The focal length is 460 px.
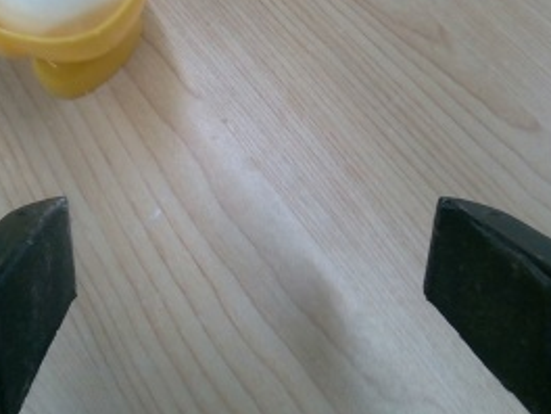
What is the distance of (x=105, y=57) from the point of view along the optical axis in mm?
163

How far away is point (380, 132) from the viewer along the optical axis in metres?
0.177

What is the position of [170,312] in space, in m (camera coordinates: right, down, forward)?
(-0.036, 0.036, 0.153)

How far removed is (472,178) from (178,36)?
0.413 feet

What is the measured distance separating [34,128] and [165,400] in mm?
113

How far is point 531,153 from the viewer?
17.9 cm

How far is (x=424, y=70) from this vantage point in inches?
7.29

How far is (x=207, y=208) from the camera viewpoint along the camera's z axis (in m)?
0.164

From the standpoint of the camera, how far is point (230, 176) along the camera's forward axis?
167mm

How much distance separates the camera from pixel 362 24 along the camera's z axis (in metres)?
0.189

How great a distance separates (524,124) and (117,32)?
151 millimetres

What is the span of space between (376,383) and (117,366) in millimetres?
85

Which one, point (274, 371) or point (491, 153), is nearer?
point (274, 371)

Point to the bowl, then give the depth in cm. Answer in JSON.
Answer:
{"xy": [86, 47], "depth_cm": 13.4}

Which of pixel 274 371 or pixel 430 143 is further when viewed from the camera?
pixel 430 143

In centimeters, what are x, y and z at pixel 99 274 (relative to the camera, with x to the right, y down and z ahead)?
(-6.2, 2.4, 15.4)

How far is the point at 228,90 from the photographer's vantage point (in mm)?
177

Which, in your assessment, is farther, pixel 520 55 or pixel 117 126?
pixel 520 55
